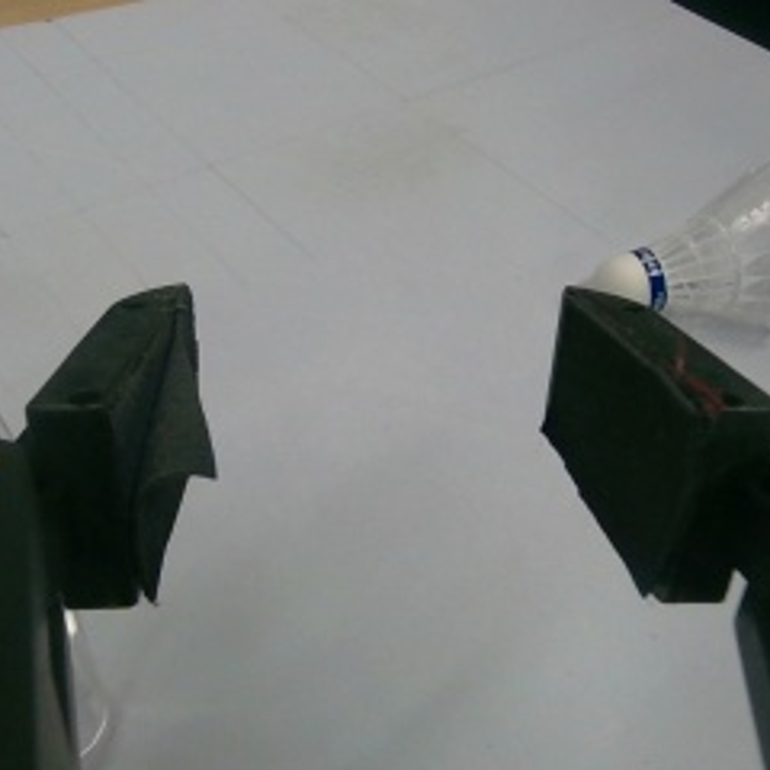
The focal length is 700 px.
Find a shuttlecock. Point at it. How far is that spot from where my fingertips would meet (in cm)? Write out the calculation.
Where the fingertips would meet: pixel (372, 355), depth ≈ 10.8 cm
Shuttlecock: pixel (733, 245), depth ≈ 25.2 cm
Ahead = object depth - fingertip depth = 25.2 - 10.8 = 14.4 cm
Right of the fingertips ≈ 13.8 cm
Down from the fingertips ≈ -4.6 cm
Straight-line distance = √(ahead² + right² + down²) = √(14.4² + 13.8² + (-4.6)²) = 20.5 cm
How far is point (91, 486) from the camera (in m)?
0.077
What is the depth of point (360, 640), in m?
0.179
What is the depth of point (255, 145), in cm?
31.6
